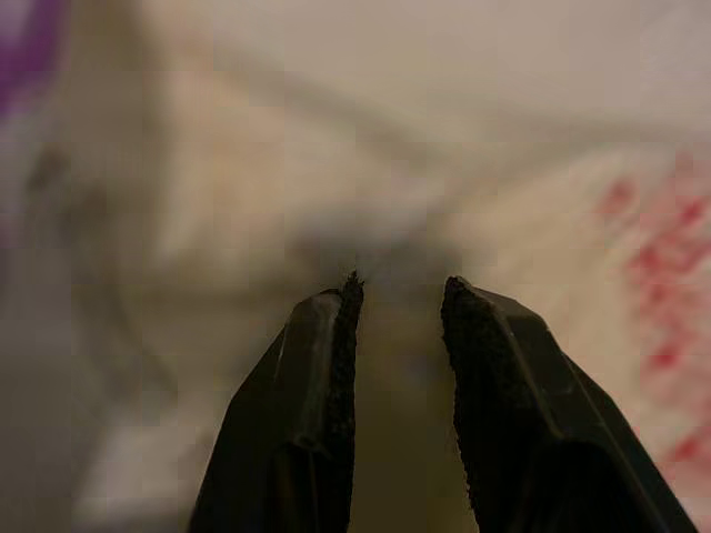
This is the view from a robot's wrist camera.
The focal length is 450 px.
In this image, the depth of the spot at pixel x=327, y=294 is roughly 9.3 cm.
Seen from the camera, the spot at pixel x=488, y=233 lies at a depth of 10.9 cm.
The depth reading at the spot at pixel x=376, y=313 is 10.2 cm.
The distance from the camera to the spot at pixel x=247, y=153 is 9.6 cm.
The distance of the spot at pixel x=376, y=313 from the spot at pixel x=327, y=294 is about 1.4 cm.
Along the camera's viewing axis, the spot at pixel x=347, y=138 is 10.1 cm out.
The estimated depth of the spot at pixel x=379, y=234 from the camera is 10.4 cm.
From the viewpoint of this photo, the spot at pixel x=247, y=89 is 9.4 cm away.
